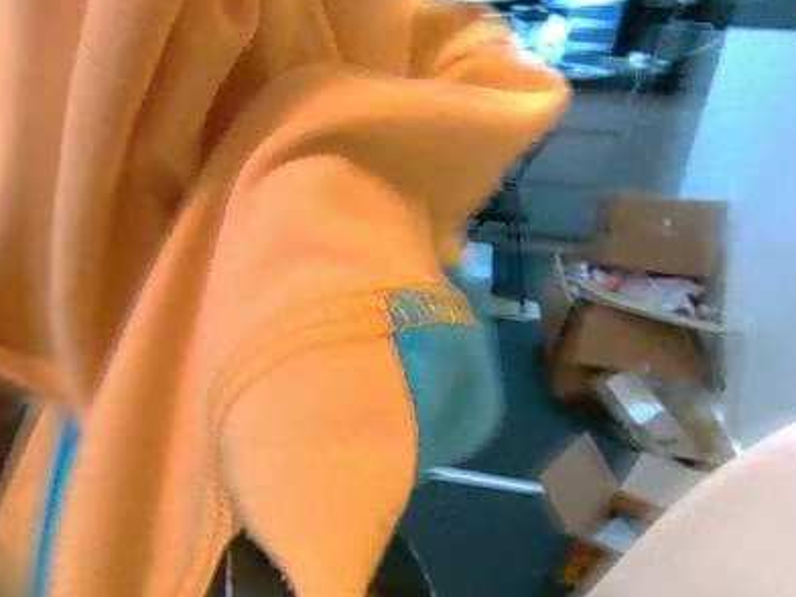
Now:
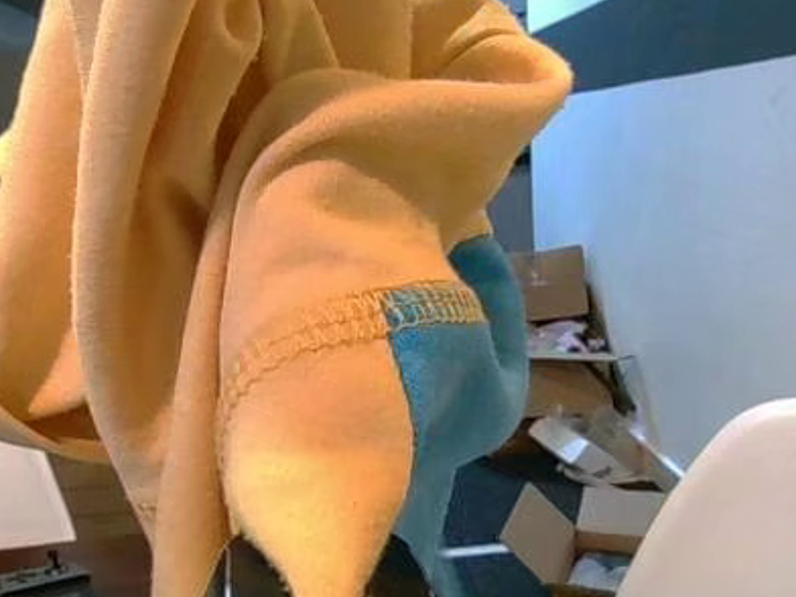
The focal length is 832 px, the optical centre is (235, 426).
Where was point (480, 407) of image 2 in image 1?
on the gripper
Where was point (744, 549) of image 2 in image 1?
[753, 554]
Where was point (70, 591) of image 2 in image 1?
hidden
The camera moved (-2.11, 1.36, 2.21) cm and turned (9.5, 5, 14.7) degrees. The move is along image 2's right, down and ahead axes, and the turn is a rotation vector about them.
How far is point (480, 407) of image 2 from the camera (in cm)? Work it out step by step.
Match in image 1: it moves with the camera, so can't triangulate
Depth ≈ 10.7 cm
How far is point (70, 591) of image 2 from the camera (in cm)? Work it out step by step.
Match in image 1: hidden, so can't triangulate
Depth ≈ 64.9 cm
